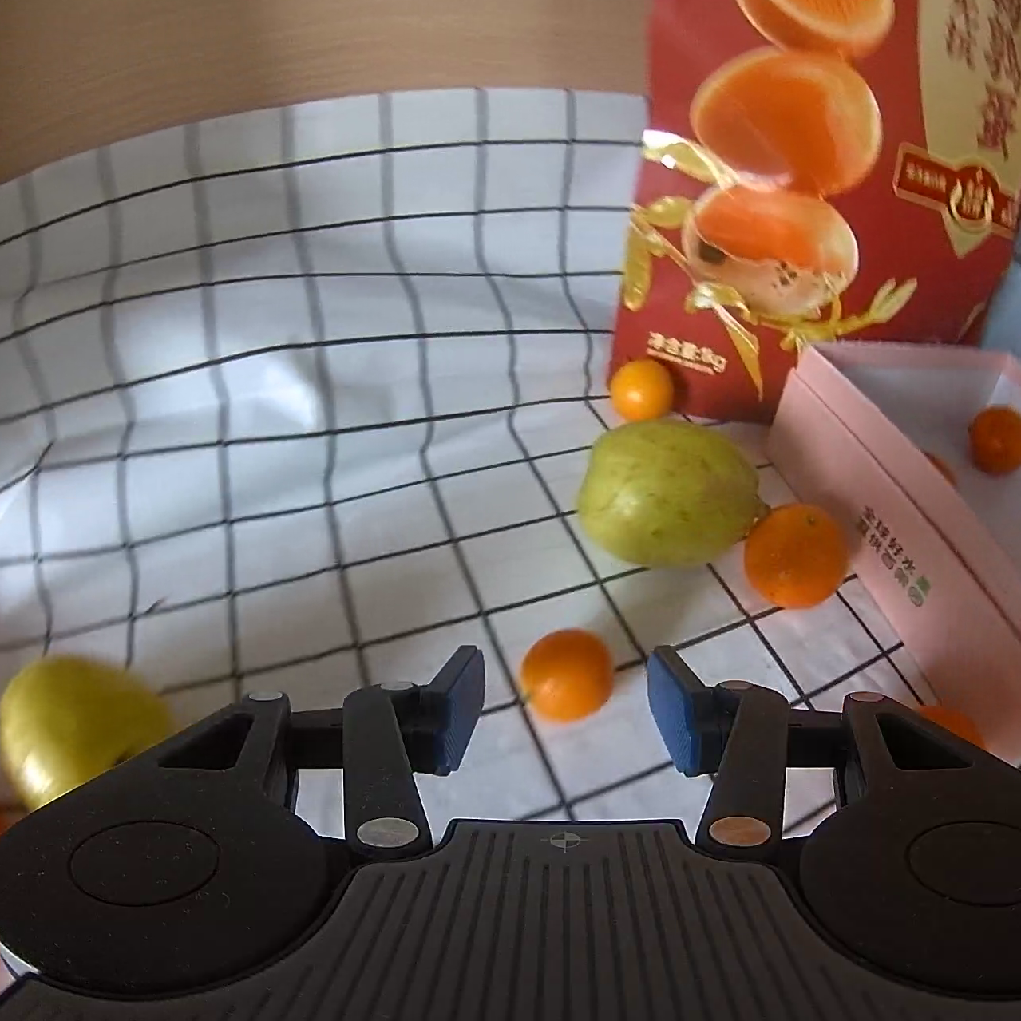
Q: Which of the small orange @ [567, 675] or the tiny orange @ [642, 388] could a straight wire from the camera reach only using the longer length?
A: The tiny orange.
Q: If each object's y is its pixel distance from the top edge of the image, which is farther from zero, the green pear or the small orange @ [567, 675]?
A: The small orange.
Q: From the camera's viewpoint, would 'go left of the tiny orange @ [642, 388]' be a good hint for finding the mandarin @ [797, 556]?
A: No.
Q: If you covered the left half of this photo with your hand, would most of the box @ [921, 548] still be visible?
A: Yes.
Q: To shift a digital zoom from framing the small orange @ [567, 675] to framing the mandarin @ [797, 556], which horizontal direction must the view pan in the image, left or right?
A: Right.
Q: Claim one says the green pear is the smaller object; claim two says the small orange @ [567, 675] is the smaller object. Which is right, claim one or claim two?
A: Claim two.
